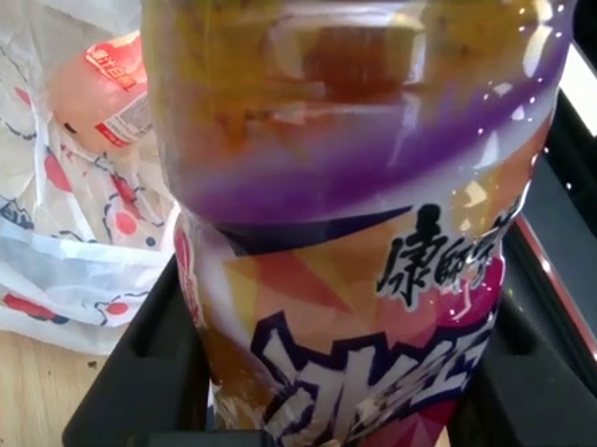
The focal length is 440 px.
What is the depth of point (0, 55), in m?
0.270
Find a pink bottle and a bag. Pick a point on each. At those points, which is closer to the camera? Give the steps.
Pink bottle: at (97, 85), depth ≈ 28.8 cm
Bag: at (26, 220), depth ≈ 22.5 cm
Depths: 22.5 < 28.8
Closer: bag
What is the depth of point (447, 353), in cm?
7.3
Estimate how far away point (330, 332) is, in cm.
6.9
